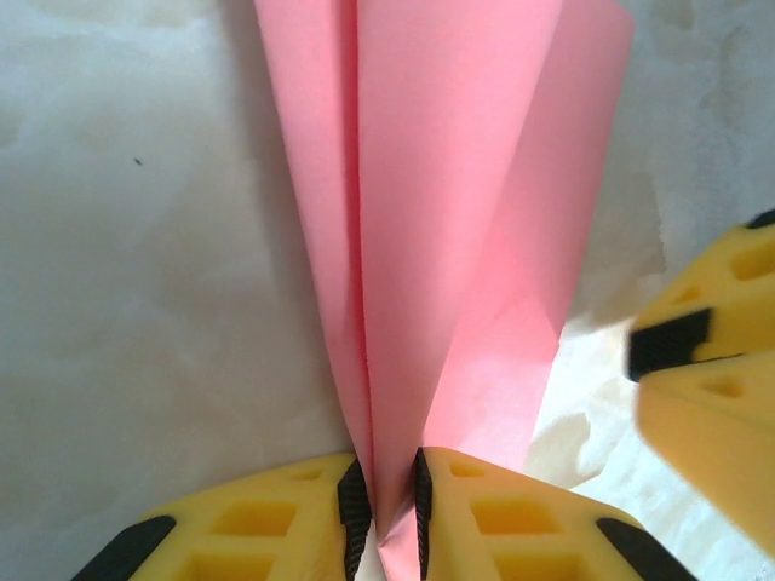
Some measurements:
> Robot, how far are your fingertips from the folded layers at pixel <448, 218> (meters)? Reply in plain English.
Approximately 0.050 m.
